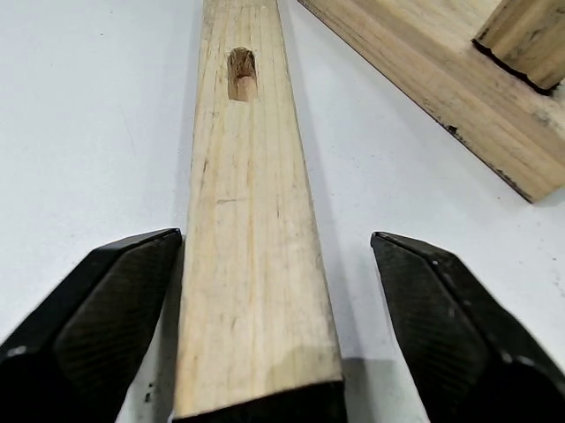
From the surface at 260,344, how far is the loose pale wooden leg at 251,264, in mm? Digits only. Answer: 19
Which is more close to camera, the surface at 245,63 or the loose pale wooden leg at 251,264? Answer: loose pale wooden leg at 251,264
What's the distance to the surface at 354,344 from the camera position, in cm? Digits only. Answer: 8.6
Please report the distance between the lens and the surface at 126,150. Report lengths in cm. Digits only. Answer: 11.3
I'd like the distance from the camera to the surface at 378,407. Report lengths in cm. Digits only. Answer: 7.7
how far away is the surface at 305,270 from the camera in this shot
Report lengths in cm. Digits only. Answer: 6.8
